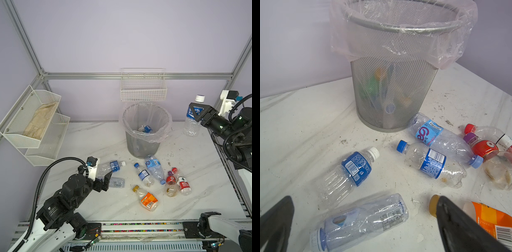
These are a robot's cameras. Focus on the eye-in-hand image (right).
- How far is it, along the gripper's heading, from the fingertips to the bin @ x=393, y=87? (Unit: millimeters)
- 263 mm
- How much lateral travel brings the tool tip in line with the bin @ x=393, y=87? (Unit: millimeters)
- 65 mm right
